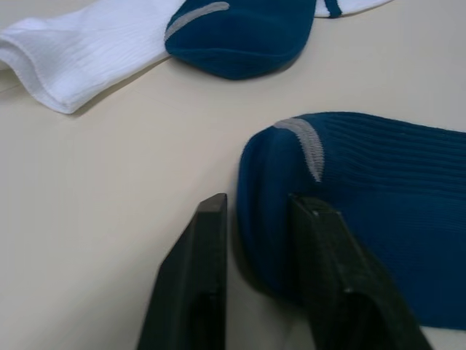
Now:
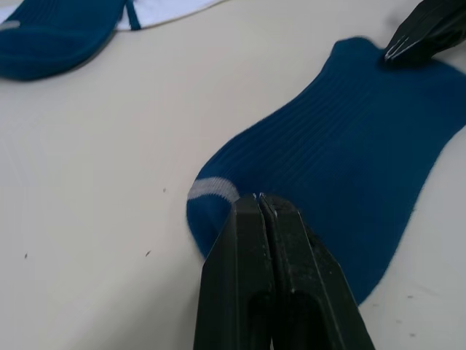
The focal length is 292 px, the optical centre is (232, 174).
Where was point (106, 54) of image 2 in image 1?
[313, 50]
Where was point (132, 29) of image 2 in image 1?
[330, 16]
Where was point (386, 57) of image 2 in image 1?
out of view
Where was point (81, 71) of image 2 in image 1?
[293, 73]
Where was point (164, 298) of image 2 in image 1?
out of view
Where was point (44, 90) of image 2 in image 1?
[259, 97]
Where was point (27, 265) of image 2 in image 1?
out of view
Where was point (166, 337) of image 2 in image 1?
out of view
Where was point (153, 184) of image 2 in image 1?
out of view
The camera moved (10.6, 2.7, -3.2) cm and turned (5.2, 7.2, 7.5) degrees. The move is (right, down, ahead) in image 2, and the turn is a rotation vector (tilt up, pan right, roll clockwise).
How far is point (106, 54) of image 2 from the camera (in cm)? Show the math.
Match in image 1: (313, 50)
Lens distortion: small
Corrected for the turn = (313, 50) rotated by (-5.2, -7.2, -7.5) degrees = (259, 76)
Disparity in x = 259 - 106 = 153 px
Pixels from centre = 259 - 232 = 27 px
Depth = (focal length × move right - pixels from centre × move ahead) / disparity = (292 × 10.6 - 27 × (-3.2)) / 153 = (3095.2 - (-86.4)) / 153 = 3181.6 / 153 = 20.8 cm
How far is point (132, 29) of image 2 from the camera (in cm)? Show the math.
Match in image 1: (330, 16)
Lens distortion: small
Corrected for the turn = (330, 16) rotated by (-5.2, -7.2, -7.5) degrees = (269, 44)
Disparity in x = 269 - 132 = 137 px
Pixels from centre = 269 - 232 = 37 px
Depth = (focal length × move right - pixels from centre × move ahead) / disparity = (292 × 10.6 - 37 × (-3.2)) / 137 = (3095.2 - (-118.4)) / 137 = 3213.6 / 137 = 23.5 cm
